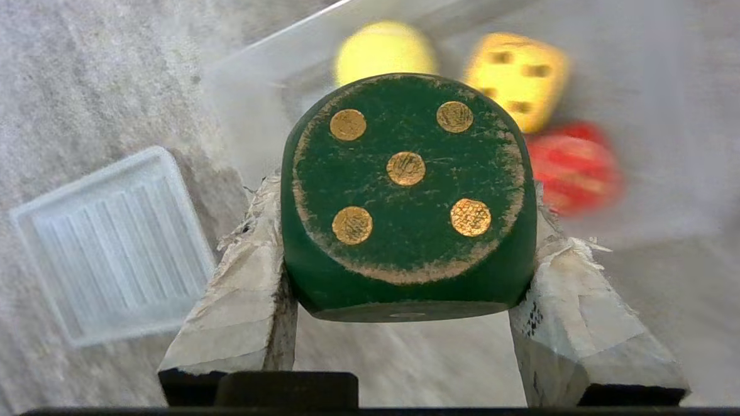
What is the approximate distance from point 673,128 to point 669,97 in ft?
0.07

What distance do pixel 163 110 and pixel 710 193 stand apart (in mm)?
453

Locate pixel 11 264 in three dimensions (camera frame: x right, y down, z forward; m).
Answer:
(-0.477, 0.076, 0.524)

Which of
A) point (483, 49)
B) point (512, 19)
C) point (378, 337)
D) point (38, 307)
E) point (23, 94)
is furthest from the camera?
point (38, 307)

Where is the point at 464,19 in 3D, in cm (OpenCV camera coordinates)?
(6.7, -13.4, 28.4)

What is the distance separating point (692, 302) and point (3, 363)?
832 mm

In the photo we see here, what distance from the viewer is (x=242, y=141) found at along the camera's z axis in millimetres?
369

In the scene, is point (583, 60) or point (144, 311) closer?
point (583, 60)

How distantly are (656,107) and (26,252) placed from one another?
684mm

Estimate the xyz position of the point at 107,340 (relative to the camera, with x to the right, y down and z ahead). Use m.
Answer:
(-0.322, 0.163, 0.487)

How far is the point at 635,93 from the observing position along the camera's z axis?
264 mm

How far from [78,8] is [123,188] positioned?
0.613ft

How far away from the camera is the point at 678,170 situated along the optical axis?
0.875ft

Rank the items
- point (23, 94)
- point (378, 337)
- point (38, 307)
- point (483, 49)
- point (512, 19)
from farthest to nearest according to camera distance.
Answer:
point (38, 307) > point (23, 94) > point (378, 337) > point (512, 19) > point (483, 49)

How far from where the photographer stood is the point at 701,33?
24.8 centimetres

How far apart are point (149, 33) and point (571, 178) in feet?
1.27

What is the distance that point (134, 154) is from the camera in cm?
40.5

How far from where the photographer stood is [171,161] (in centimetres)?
39.0

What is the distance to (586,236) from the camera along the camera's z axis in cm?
29.2

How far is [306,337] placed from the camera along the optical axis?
391 mm

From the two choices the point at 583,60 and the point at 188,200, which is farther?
the point at 188,200

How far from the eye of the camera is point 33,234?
49.3 centimetres

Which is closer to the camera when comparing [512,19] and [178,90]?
[512,19]
